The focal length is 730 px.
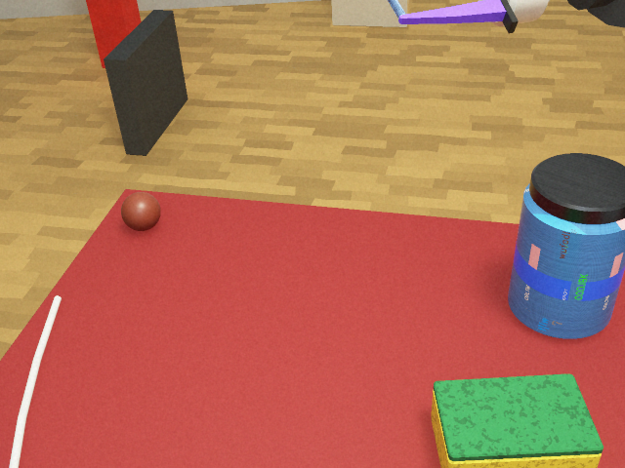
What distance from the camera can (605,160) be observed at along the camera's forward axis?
56.8 centimetres

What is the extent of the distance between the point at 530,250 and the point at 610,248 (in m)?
0.057

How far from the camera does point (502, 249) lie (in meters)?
0.695

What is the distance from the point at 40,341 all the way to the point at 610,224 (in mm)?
463

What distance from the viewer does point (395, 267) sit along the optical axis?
682 millimetres

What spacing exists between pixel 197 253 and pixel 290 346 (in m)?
0.157

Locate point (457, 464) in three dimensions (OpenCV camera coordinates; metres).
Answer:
(0.093, 0.149, 0.477)

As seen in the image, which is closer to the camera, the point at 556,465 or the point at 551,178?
the point at 556,465

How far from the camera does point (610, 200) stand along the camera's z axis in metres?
0.527

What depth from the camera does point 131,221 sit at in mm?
722

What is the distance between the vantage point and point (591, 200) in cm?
52.8

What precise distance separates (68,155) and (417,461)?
229.5cm

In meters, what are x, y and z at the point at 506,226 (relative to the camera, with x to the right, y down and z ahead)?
(0.189, -0.007, 0.722)

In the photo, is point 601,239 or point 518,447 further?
point 601,239

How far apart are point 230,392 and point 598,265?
0.293 m

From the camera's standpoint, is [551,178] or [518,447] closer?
[518,447]

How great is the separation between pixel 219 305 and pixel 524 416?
0.281 metres

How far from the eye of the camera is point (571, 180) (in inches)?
21.60

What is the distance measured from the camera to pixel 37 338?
629mm

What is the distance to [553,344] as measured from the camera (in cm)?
59.8

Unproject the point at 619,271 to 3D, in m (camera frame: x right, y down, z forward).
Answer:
(0.232, 0.028, 0.564)
